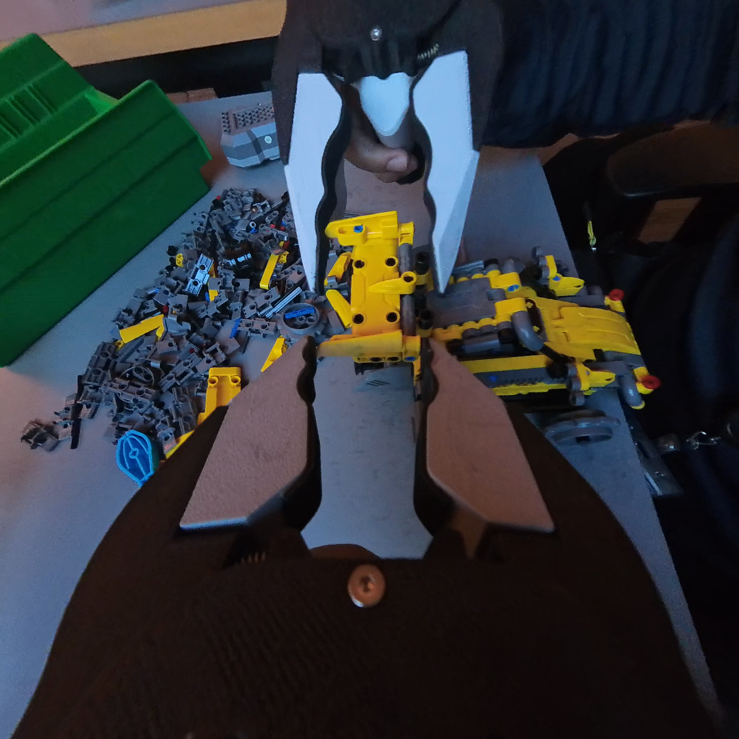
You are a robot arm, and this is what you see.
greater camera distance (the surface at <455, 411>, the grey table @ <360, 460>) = The grey table @ <360, 460>.
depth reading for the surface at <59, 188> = 10 inches.
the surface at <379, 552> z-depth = 8 inches.
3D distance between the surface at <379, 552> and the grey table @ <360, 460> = 2 inches.
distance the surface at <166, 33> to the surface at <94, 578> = 22 inches.
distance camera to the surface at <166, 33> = 14 inches.
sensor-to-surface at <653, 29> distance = 8 inches.
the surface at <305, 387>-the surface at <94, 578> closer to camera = The surface at <94, 578>.
